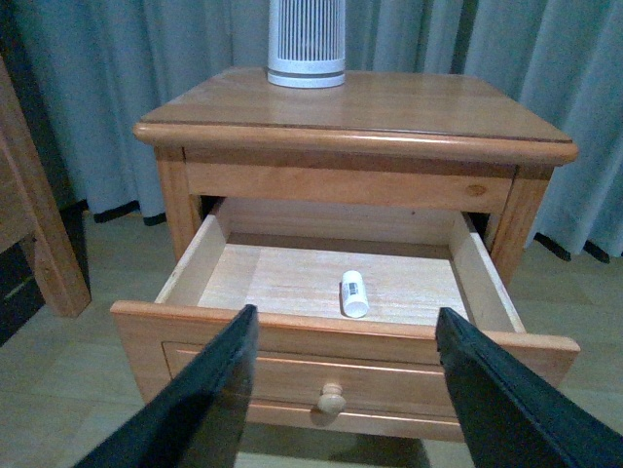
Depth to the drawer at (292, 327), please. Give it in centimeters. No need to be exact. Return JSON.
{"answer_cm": 29}
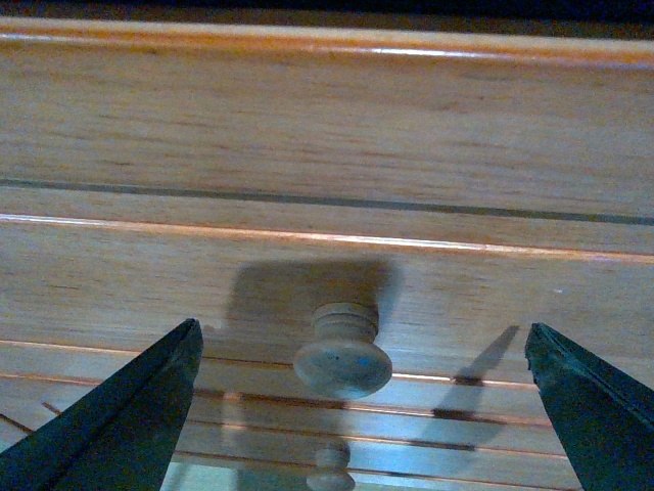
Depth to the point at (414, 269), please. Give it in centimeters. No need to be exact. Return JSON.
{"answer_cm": 9}
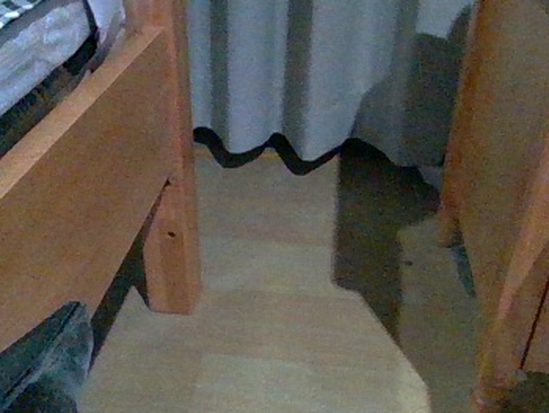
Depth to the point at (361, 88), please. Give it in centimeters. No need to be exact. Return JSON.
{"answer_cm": 110}
